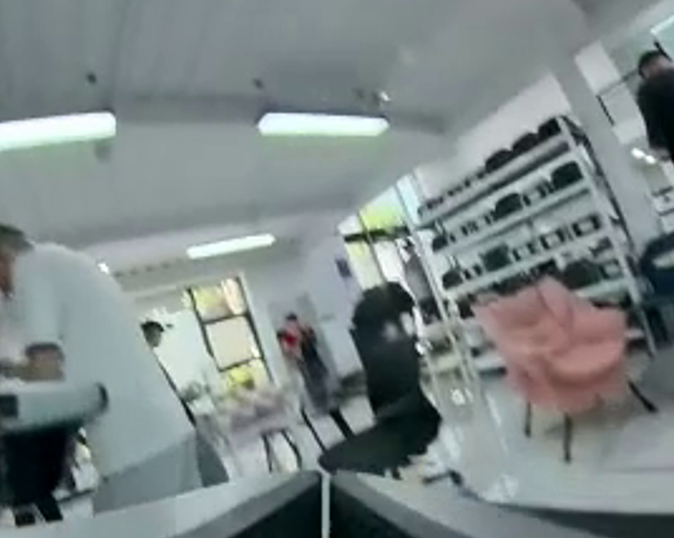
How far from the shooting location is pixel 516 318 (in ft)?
7.566

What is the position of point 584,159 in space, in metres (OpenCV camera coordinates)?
(2.023, -0.913, 2.770)

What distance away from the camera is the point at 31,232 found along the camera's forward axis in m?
3.248

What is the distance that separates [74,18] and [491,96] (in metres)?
3.694

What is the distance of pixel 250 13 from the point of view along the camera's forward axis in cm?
204.8

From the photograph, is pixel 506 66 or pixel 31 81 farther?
pixel 506 66

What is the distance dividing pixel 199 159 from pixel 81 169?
40.97 inches

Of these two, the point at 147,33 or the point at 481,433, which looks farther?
the point at 481,433

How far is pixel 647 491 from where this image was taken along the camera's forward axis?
113.7 cm

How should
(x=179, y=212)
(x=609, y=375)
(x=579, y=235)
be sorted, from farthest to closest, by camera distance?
1. (x=179, y=212)
2. (x=579, y=235)
3. (x=609, y=375)

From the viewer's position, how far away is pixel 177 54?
7.003 ft

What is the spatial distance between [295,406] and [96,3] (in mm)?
2919

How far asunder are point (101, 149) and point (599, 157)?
4214 millimetres

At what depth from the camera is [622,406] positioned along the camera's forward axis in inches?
75.98

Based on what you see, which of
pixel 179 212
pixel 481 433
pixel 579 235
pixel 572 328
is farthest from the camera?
pixel 179 212

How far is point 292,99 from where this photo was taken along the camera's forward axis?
302.3cm

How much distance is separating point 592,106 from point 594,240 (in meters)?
1.253

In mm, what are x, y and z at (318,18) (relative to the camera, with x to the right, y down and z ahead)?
(-117, -1644, 2265)

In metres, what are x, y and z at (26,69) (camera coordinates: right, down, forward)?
(-1.774, -1.180, 1.693)

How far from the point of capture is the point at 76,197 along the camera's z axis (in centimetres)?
308.1

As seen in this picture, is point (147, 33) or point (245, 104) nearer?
point (147, 33)

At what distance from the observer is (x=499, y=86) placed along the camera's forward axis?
3.598m

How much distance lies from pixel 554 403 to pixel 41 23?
3350mm
